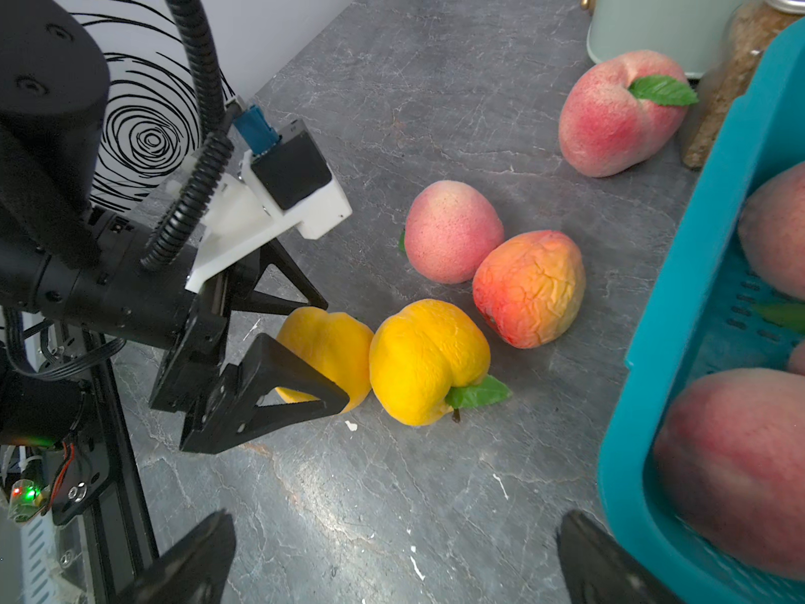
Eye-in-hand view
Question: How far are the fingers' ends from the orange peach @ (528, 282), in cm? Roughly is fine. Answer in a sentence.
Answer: Measured at the fingertips, my distance to the orange peach @ (528, 282) is 14 centimetres.

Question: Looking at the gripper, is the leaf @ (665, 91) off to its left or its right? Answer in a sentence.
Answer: Aligning the TCP with the leaf @ (665, 91) requires a shift to the right.

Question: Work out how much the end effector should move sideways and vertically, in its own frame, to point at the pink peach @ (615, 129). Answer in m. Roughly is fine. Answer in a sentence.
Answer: Aligning the claw with the pink peach @ (615, 129) in the gripper frame takes 0.15 metres right and 0.08 metres up.

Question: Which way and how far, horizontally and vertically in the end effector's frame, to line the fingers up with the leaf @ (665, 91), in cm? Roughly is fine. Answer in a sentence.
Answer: The alignment correction needed for the leaf @ (665, 91) in the gripper frame is 17 centimetres right and 10 centimetres up.

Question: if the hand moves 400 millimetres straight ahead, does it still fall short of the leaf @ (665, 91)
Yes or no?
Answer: No

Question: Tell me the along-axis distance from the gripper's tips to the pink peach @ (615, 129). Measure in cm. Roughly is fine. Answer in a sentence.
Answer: Depth-wise, along the approach, the pink peach @ (615, 129) lies in front of the fingers by 19 centimetres.

